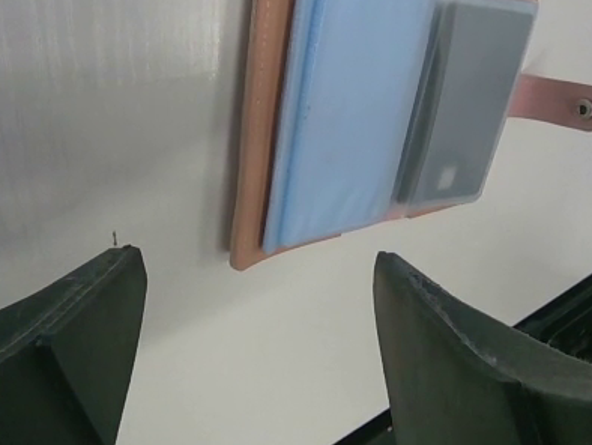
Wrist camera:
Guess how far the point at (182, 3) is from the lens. The z-distance from the camera to the point at (182, 3) is 15.8 centimeters.
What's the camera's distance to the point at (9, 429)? The point at (9, 429) lies at roughly 7.7 centimeters from the camera.
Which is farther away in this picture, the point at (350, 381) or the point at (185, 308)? From the camera's viewpoint, the farther of the point at (350, 381) and the point at (185, 308) is the point at (350, 381).
